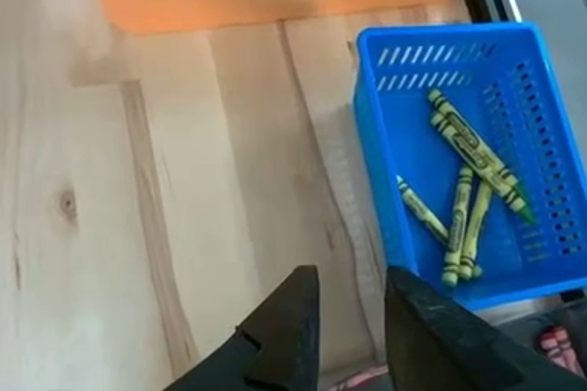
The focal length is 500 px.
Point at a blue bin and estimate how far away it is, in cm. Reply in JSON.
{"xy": [482, 62], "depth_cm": 30.8}
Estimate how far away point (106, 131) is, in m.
0.278
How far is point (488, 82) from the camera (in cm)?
32.1
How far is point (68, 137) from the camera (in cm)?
27.2
